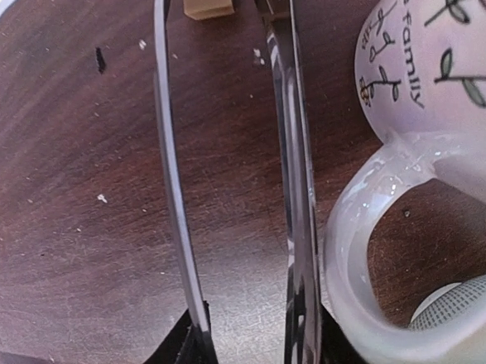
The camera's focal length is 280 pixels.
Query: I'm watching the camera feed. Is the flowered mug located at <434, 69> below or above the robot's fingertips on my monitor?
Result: In the camera image, the flowered mug located at <434, 69> is above the robot's fingertips.
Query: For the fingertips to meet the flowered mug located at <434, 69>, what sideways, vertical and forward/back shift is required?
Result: To get to the flowered mug located at <434, 69>: 4cm to the right, 9cm up and 1cm back.
